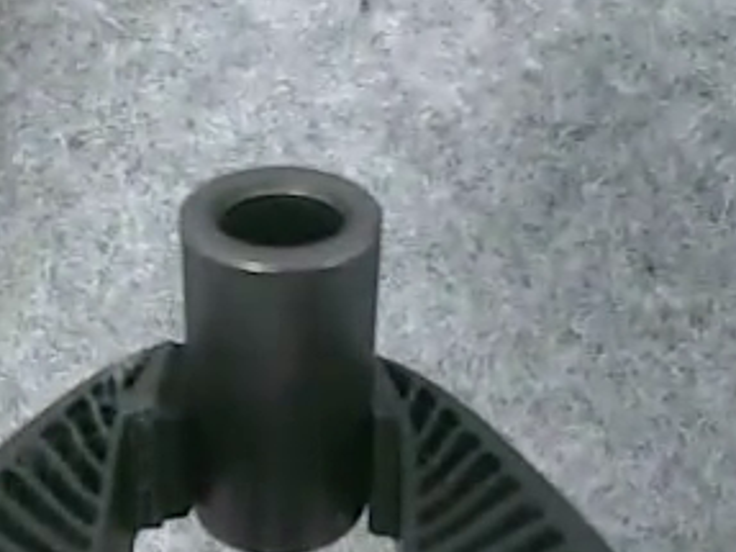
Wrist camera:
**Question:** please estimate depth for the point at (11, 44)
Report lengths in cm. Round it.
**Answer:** approx. 26 cm

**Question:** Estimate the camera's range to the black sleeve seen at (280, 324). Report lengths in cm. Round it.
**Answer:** approx. 11 cm

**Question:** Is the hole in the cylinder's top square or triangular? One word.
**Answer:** Round

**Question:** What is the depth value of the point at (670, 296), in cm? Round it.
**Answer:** approx. 23 cm

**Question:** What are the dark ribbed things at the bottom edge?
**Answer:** Gripper fingers

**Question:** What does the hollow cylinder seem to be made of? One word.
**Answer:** Metal

